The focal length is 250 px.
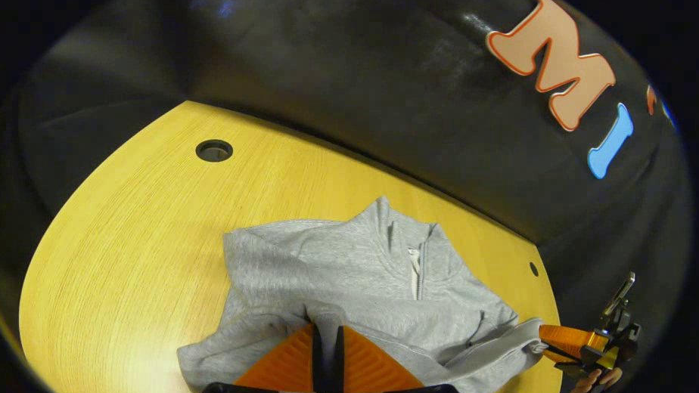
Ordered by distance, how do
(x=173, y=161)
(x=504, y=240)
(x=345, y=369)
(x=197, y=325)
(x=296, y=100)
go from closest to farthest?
(x=345, y=369)
(x=197, y=325)
(x=173, y=161)
(x=296, y=100)
(x=504, y=240)

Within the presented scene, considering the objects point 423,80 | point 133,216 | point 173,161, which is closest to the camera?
point 133,216

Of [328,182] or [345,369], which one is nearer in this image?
[345,369]

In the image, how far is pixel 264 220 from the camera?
0.254 meters

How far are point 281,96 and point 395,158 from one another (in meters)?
0.222

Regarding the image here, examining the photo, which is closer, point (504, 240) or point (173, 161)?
point (173, 161)

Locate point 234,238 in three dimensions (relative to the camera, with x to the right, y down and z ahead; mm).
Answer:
(-104, 41, 199)

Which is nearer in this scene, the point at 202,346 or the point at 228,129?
the point at 202,346

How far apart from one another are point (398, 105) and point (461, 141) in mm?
131

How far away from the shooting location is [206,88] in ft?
1.005

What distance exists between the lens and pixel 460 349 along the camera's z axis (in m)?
0.231

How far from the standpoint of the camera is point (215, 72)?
28.4 cm

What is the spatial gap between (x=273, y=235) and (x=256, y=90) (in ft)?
0.840

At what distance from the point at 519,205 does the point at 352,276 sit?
0.465 m

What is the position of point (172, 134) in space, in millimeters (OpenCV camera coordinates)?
(-257, -116, 278)

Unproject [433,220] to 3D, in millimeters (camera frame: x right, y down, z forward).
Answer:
(152, 45, 413)

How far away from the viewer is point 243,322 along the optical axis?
142 mm

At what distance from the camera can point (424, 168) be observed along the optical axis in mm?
425

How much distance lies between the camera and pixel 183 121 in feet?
1.004

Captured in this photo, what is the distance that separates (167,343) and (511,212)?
67.0 centimetres

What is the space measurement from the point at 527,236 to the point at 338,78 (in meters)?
0.701

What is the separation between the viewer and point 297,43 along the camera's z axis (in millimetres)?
258

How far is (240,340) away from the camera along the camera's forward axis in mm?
132
